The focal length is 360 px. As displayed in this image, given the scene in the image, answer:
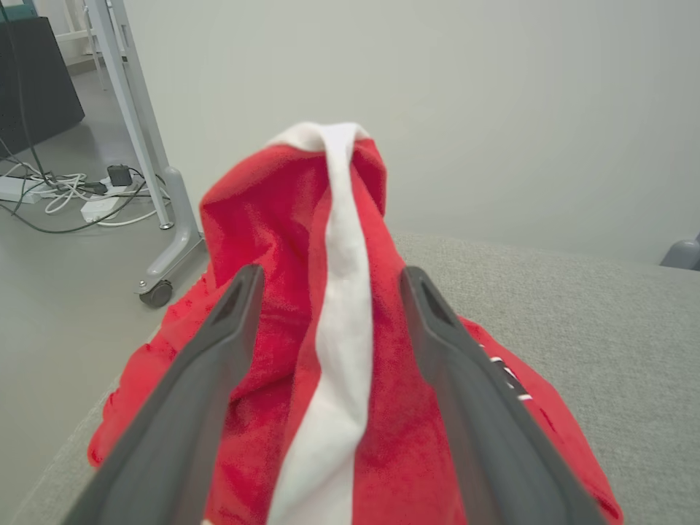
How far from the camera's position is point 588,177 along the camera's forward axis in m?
0.54

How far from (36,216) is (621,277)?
1.52 m

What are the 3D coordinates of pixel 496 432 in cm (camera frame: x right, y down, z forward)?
(2.5, 2.9, 6.2)

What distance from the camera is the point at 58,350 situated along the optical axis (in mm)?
733

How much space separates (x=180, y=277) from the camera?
2.786 ft

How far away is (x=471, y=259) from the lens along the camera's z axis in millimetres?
356

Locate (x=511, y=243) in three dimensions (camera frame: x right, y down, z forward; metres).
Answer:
(0.287, -0.035, 0.641)

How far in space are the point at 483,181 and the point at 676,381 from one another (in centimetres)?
40.9

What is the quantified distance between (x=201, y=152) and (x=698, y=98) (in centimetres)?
79.5

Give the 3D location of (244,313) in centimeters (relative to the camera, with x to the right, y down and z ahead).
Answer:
(-2.5, 1.2, 8.5)

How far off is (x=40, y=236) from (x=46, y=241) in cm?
4.2

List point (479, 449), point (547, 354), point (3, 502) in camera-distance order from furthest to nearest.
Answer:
1. point (3, 502)
2. point (547, 354)
3. point (479, 449)

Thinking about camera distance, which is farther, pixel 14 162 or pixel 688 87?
pixel 14 162

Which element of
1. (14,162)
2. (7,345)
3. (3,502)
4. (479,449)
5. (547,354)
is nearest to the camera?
(479,449)

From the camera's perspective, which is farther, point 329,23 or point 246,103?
point 246,103

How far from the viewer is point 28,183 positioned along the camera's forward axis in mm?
1267

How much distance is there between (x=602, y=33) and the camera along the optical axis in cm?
43.2

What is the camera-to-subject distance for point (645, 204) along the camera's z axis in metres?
0.54

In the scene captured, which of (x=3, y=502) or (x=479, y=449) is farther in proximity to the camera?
(x=3, y=502)

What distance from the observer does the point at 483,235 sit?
0.65 m

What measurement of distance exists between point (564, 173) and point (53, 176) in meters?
1.64

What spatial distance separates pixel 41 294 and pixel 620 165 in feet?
4.05

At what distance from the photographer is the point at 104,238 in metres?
1.02
